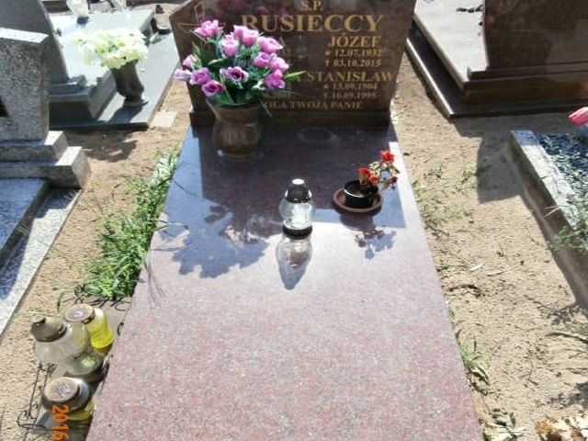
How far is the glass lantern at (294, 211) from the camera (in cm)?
124.3
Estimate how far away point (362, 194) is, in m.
1.278
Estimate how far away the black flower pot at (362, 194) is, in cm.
130.5
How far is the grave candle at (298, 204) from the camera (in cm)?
124.3
